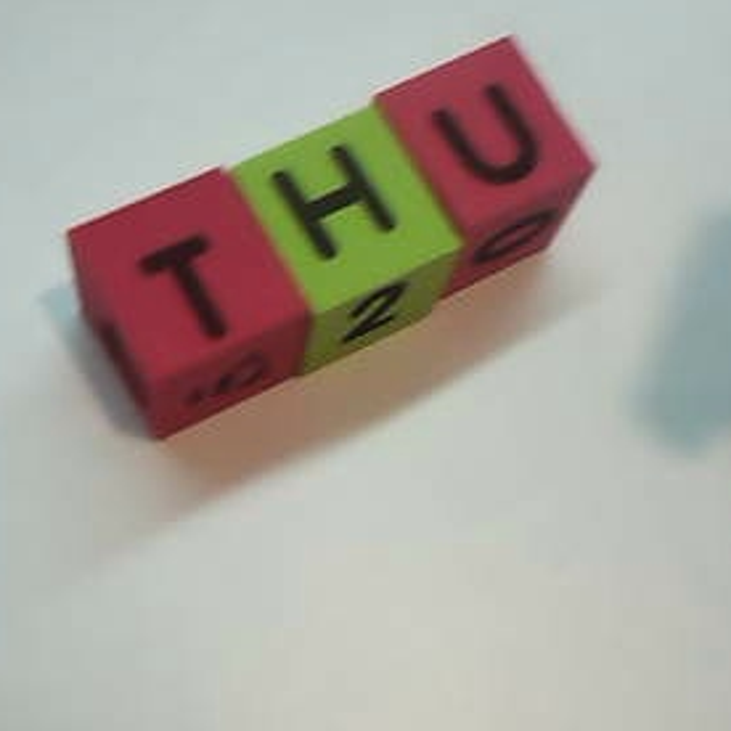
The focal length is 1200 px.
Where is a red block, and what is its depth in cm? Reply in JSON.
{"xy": [501, 162], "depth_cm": 36.0}
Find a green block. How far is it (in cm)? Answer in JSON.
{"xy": [356, 223], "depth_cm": 34.8}
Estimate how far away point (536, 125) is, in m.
0.365
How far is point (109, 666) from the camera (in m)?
0.353
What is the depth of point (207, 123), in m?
0.405
